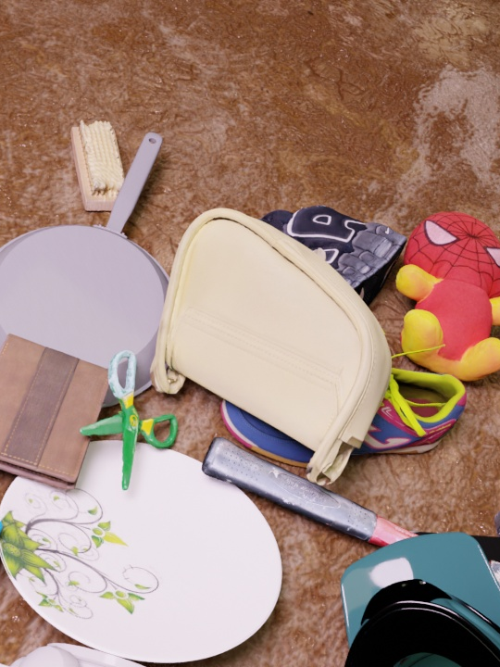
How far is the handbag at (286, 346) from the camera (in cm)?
76.7
